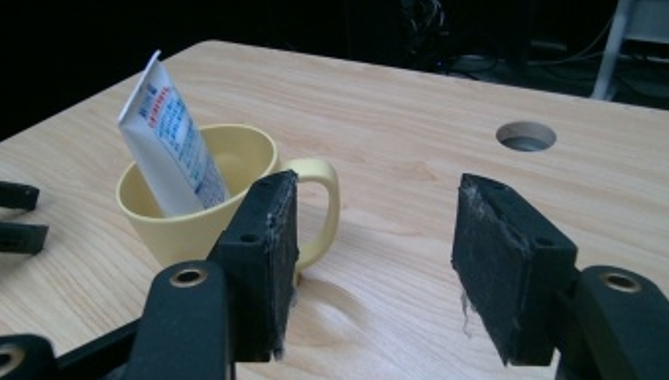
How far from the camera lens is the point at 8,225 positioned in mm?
330

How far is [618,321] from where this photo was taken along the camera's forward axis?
0.058 metres

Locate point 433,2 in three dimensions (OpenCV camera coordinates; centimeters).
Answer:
(41.2, -77.4, 176.2)

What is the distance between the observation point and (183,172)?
0.626ft

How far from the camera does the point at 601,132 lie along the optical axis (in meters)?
0.363

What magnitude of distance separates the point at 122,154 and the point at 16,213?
109 millimetres

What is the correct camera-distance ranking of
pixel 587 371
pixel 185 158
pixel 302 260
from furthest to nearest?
pixel 302 260 > pixel 185 158 > pixel 587 371

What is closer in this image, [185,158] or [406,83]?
[185,158]

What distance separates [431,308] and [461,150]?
16.7cm

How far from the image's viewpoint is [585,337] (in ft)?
0.210

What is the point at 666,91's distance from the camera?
1.571m

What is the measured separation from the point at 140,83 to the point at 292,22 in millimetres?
1453

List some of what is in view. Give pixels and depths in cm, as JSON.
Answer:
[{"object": "yellow handled mug", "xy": [185, 237], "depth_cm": 20.6}, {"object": "white toothpaste tube", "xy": [166, 134], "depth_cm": 18.5}]

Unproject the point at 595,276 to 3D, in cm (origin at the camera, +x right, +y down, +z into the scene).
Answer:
(4.2, 1.4, 6.8)

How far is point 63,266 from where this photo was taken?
1.105ft

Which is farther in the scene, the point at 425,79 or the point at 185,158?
the point at 425,79

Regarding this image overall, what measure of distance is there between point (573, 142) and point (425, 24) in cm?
155.1

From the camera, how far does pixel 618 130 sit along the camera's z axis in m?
0.361
